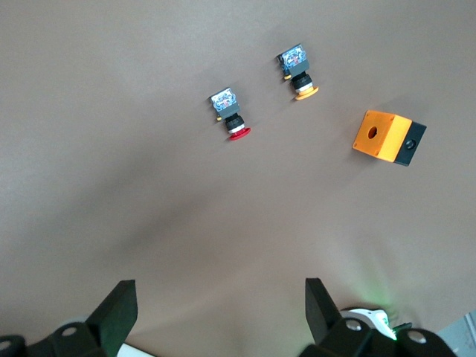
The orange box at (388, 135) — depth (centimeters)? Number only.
45.1
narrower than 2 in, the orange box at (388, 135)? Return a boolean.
False
